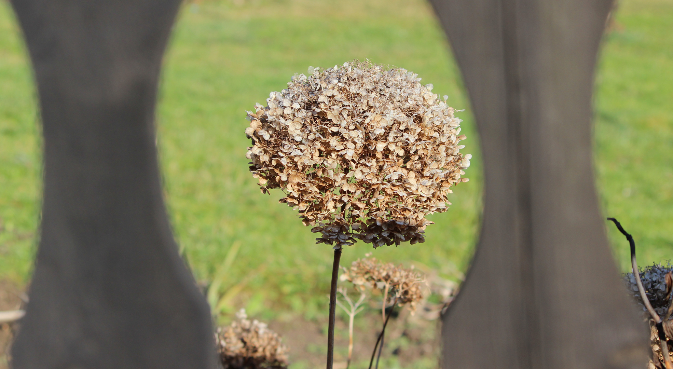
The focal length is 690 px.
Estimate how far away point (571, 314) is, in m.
0.439
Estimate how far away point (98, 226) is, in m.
0.436
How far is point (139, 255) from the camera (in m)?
0.440
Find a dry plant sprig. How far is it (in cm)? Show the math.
Location: (358, 152)
Endpoints: (247, 128), (466, 178)
Apparent size = √((466 − 247)² + (178 − 128)²) = 225 px
Physical size ≈ 18.0 cm
Depth = focal length × physical size / apparent size = 690 × 18.0 / 225 = 55.2 cm
